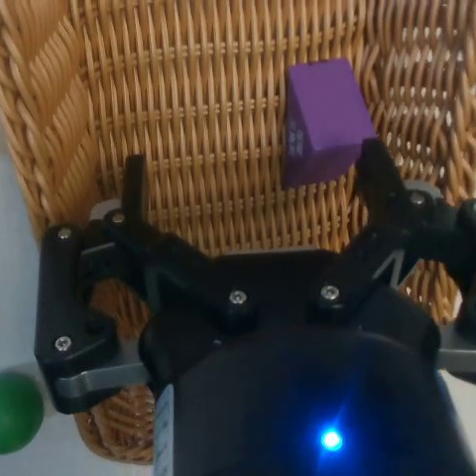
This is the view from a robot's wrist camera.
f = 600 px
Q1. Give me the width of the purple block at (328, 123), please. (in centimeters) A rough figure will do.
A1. 4 cm

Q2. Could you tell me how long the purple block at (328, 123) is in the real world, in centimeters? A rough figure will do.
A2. 5 cm

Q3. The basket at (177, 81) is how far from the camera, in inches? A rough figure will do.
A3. 11 in

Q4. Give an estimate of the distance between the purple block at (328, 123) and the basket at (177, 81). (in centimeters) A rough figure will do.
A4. 7 cm

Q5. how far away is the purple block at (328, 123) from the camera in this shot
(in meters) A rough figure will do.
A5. 0.26 m

